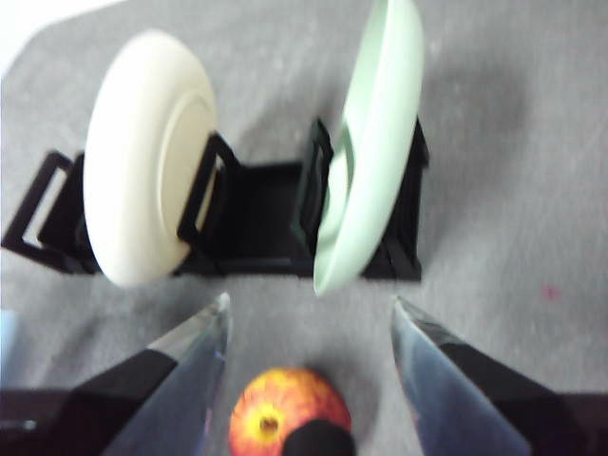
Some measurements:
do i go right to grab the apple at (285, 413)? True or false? False
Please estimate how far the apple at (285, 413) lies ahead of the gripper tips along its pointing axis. The apple at (285, 413): 79 millimetres.
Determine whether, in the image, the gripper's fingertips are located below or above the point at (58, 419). In the image, the gripper's fingertips are above the point at (58, 419).
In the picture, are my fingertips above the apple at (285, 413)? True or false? True.
